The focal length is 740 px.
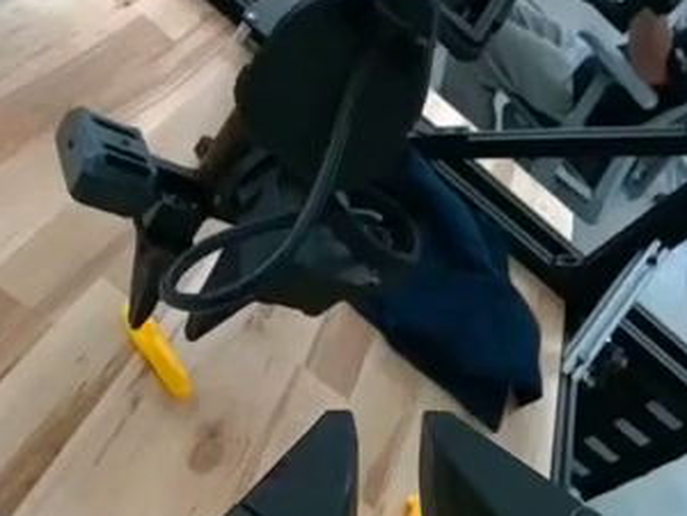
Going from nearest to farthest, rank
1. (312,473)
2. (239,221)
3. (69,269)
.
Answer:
(312,473) → (239,221) → (69,269)

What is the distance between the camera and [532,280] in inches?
29.94

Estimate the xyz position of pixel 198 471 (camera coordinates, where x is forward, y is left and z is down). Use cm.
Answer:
(40.1, 8.1, 11.8)

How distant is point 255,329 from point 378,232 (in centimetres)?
18.5

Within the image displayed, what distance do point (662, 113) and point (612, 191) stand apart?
246mm

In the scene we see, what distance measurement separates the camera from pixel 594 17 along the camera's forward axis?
191.0cm

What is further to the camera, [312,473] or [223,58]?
[223,58]

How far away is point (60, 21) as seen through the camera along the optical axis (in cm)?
56.5

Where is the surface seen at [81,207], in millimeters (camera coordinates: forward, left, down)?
(467, 165, -31)

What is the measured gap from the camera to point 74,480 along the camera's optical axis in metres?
0.36

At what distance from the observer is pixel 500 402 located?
23.43 inches

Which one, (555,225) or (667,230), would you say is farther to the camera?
(555,225)

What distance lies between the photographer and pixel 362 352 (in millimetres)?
544

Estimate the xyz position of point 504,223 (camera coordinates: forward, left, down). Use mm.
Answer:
(769, -165, -34)

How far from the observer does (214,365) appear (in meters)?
0.45

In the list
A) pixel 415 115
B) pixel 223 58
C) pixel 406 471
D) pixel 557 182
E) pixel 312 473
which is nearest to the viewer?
pixel 312 473

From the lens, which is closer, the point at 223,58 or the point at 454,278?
the point at 454,278

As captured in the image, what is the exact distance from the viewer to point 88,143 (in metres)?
0.32

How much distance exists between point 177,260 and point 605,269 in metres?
0.51

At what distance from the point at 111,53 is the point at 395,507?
15.58 inches

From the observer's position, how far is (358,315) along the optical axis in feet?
1.86

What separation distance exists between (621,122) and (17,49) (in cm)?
156.5

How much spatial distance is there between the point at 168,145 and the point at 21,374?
230mm
